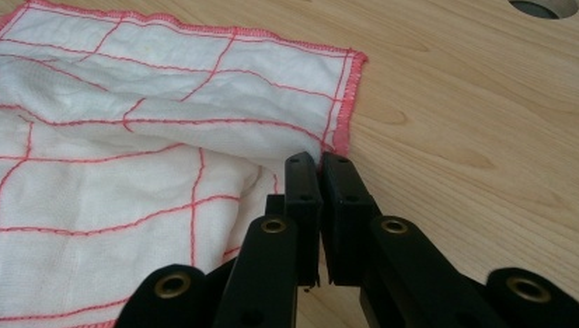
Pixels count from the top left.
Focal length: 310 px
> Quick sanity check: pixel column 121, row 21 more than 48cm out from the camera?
No
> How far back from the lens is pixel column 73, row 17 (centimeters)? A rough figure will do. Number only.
24
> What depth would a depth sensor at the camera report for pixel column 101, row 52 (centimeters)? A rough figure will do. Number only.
22
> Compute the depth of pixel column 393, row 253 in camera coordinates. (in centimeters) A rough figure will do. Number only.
6
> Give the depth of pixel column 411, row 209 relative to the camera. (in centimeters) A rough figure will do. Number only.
15
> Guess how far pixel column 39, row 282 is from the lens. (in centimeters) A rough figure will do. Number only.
12
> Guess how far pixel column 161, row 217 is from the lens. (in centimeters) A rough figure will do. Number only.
13
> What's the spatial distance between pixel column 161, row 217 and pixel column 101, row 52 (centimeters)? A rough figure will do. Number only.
16
